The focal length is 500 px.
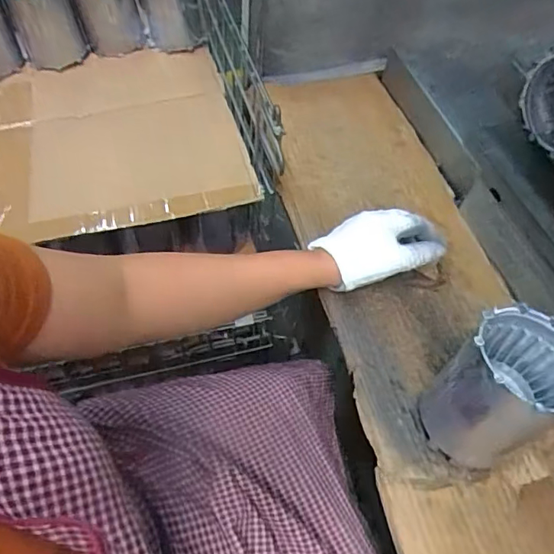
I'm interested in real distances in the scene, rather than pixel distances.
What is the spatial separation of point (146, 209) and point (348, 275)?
25.5 cm

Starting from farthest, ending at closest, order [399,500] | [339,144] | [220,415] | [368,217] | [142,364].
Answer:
1. [142,364]
2. [339,144]
3. [220,415]
4. [368,217]
5. [399,500]

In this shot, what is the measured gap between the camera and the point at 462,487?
0.454 meters

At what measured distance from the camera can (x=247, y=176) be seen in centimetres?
64.5

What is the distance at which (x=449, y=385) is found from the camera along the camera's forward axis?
436 mm

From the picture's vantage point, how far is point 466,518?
1.452ft

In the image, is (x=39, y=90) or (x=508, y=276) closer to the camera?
(x=508, y=276)

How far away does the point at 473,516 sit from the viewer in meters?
0.444

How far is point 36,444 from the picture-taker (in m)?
0.288

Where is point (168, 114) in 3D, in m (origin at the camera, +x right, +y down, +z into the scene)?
(-0.153, -0.228, 0.702)

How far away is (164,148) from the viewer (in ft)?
2.164

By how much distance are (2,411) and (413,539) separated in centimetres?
34.2

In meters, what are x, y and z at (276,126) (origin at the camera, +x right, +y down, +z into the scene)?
(-0.001, -0.167, 0.559)

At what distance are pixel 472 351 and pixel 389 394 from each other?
0.114m

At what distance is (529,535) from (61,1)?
0.834 meters

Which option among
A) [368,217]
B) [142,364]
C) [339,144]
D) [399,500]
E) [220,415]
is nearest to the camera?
[399,500]

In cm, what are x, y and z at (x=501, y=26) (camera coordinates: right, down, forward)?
(34.2, -38.3, 79.1)

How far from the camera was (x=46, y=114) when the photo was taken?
68.1 centimetres

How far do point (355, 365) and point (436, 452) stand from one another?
106 millimetres

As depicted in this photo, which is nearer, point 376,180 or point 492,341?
point 492,341

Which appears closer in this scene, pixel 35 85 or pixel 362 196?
pixel 362 196

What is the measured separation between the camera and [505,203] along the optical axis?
54.0cm

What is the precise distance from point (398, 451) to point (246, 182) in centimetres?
36.0
